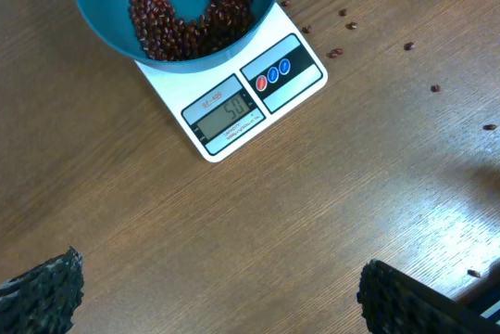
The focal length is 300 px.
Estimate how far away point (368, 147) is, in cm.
31.4
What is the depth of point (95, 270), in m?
0.312
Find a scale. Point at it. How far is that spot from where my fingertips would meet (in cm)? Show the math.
Where the fingertips would meet: pixel (223, 274), depth ~ 9.5 cm
Scale: pixel (227, 101), depth ~ 30.3 cm
Ahead = object depth - fingertip depth = 30.3 - 9.5 = 20.8 cm
Right of the fingertips ~ 0.2 cm
Down from the fingertips ~ -10.0 cm
Distance = sqrt(ahead**2 + right**2 + down**2) = sqrt(20.8**2 + 0.2**2 + (-10.0)**2) = 23.1 cm
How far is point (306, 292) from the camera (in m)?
0.303
